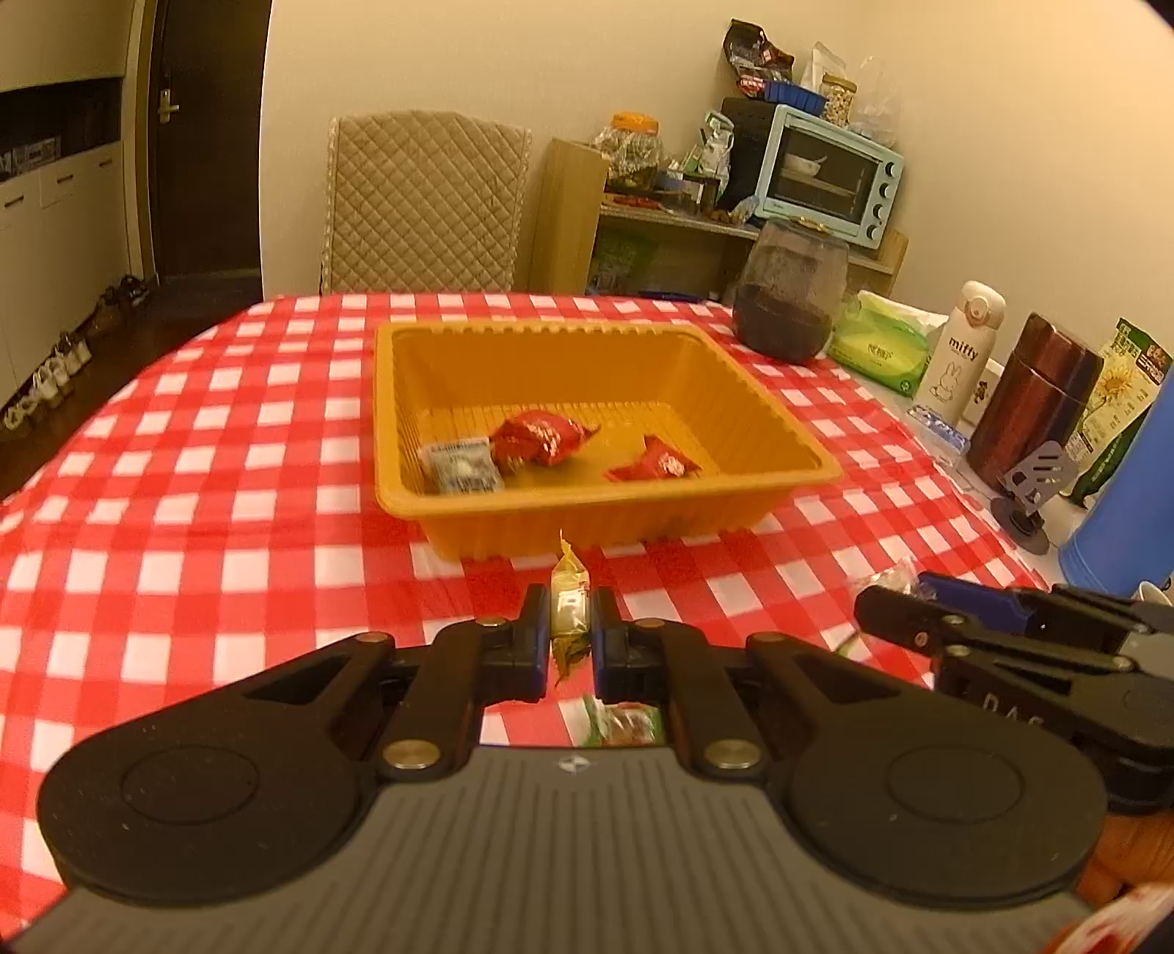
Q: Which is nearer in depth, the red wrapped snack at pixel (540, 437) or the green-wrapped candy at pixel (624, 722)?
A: The green-wrapped candy.
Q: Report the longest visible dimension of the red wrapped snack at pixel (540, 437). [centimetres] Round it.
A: 7 centimetres.
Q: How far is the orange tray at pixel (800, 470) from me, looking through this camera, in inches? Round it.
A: 12 inches.
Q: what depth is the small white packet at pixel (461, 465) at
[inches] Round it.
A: 13 inches.
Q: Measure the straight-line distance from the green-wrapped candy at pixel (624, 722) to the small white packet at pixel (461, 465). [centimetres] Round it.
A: 18 centimetres.
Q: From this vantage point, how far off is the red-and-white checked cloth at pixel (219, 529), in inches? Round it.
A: 11 inches.
